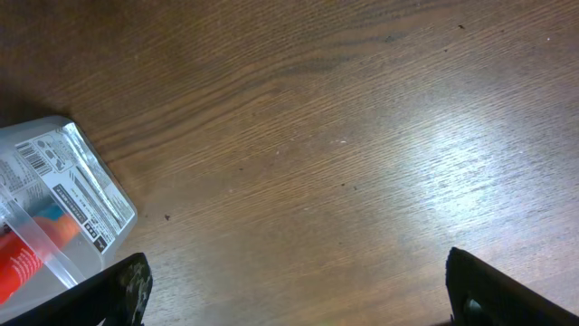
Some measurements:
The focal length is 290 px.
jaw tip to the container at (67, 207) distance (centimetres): 17.6
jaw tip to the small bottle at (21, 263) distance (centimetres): 16.8
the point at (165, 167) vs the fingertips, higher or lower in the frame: higher
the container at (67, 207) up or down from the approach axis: down
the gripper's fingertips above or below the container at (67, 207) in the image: below
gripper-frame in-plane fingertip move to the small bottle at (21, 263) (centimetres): left 15.1, then down 5.0
